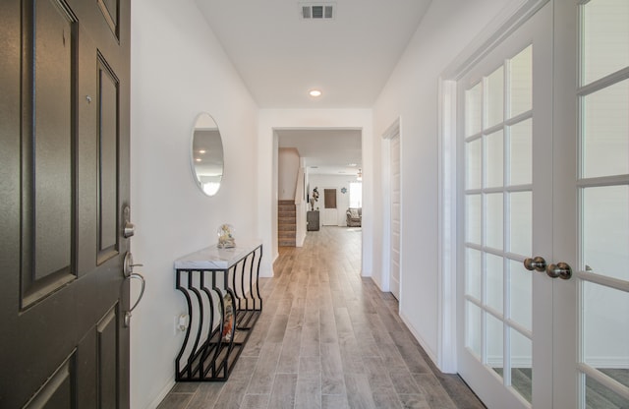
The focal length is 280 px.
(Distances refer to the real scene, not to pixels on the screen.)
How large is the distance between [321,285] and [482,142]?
9.10ft

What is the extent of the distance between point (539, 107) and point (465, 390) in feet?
5.13

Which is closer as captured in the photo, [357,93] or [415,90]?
[415,90]

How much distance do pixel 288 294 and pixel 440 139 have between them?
8.08ft

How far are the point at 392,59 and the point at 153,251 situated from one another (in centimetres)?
268

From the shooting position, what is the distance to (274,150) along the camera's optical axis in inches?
189

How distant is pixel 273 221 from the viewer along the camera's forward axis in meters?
4.58

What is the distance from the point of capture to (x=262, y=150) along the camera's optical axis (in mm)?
4141

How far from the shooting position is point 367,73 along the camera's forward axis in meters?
3.03

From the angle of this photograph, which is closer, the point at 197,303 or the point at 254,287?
the point at 197,303

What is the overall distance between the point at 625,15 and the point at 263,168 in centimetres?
373

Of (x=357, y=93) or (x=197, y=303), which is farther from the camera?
(x=357, y=93)

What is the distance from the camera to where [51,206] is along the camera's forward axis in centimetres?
53

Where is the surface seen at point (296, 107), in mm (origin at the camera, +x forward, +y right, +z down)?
(4113, -271, -1443)

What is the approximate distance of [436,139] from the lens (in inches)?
74.0

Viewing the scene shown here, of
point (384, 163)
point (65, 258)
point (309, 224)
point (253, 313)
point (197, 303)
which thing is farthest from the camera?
point (309, 224)

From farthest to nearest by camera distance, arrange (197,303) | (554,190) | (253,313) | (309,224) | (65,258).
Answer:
(309,224) → (253,313) → (197,303) → (554,190) → (65,258)

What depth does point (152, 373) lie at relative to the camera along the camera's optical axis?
4.82ft

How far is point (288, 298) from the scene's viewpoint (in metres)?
3.23

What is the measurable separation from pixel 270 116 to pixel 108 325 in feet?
12.3

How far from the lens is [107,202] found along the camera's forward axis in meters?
0.79

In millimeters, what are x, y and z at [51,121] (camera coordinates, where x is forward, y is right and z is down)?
(524, -500, -158)

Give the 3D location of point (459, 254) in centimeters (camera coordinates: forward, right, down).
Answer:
(173, 91, 31)
